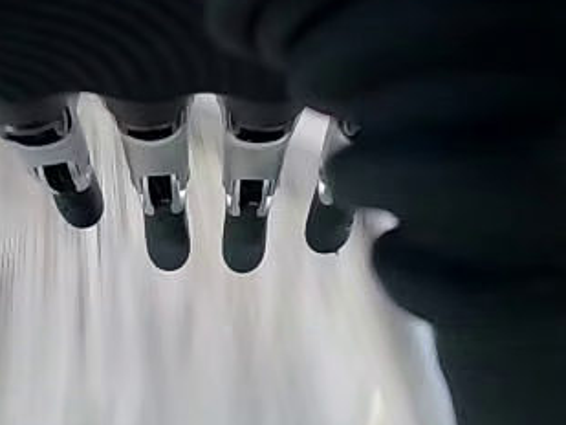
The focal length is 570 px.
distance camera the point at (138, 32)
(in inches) Around 2.5in
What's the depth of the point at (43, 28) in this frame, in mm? Around 63mm
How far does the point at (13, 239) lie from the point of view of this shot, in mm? Around 761mm
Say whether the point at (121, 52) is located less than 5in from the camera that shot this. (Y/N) Y
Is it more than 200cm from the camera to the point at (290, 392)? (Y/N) N
